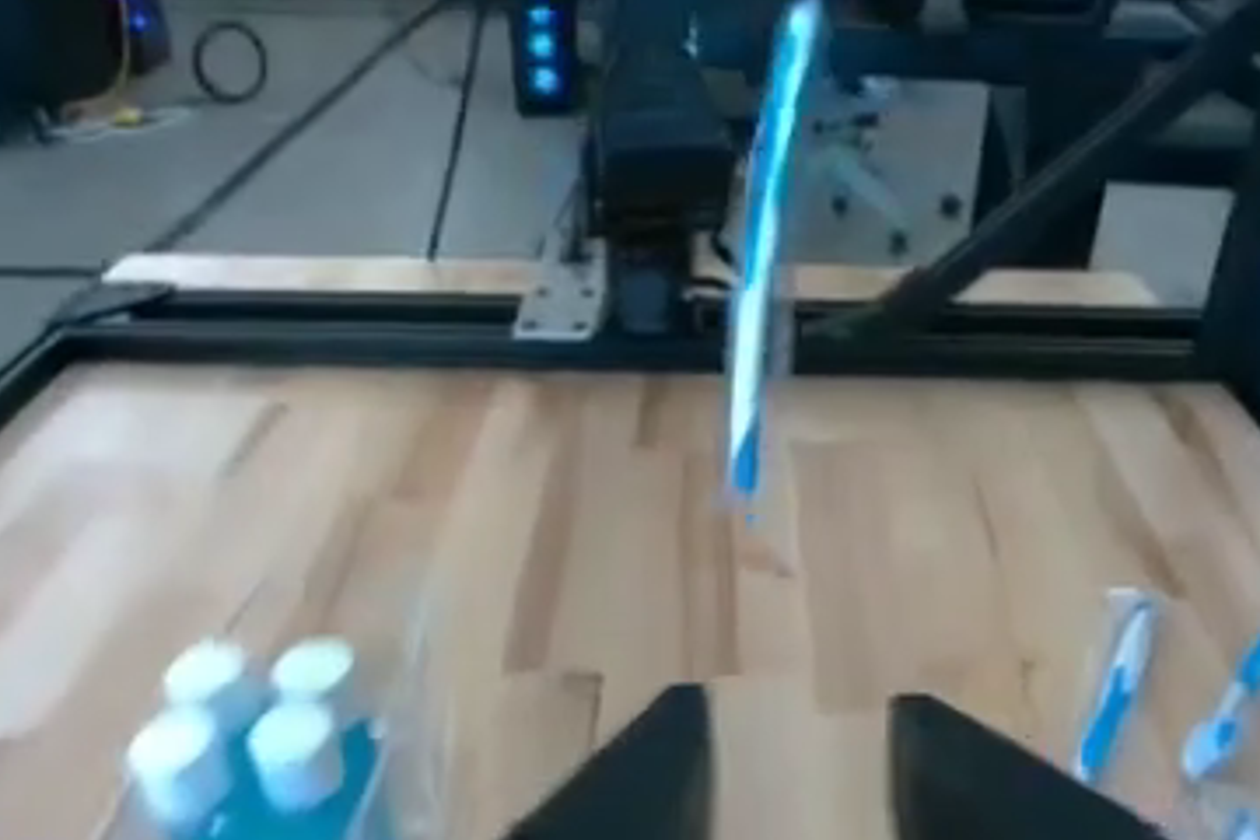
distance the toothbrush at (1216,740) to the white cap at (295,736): 33.4 cm
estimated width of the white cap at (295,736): 2.2 cm
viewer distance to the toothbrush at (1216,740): 43.4 cm
